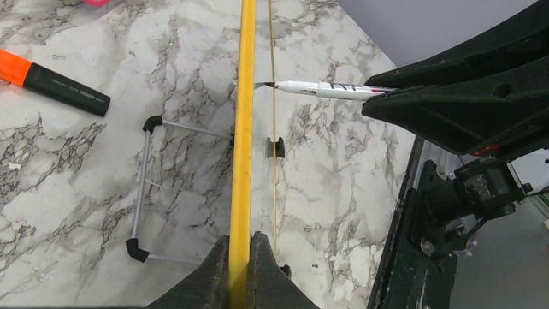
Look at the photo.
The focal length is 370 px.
Input: If this image had been mistakenly mirrored left-to-right, on which side of the yellow strip @ column 244, row 115 would the orange cap @ column 7, row 66 appear, right or left?
a) right
b) left
Output: a
Input: If a cursor that belongs on the orange cap @ column 7, row 66 sat on the yellow strip @ column 244, row 115 instead, which way would it be off, left or right?
a) left
b) right
Output: b
Input: With +z pointing forward from the camera, does the orange cap @ column 7, row 66 have the greater z coordinate compared with the yellow strip @ column 244, row 115?
a) yes
b) no
Output: a
Input: If they were exactly equal in size, which would fill less of the frame: the orange cap @ column 7, row 66 or the yellow strip @ column 244, row 115?
a) the orange cap
b) the yellow strip
Output: a
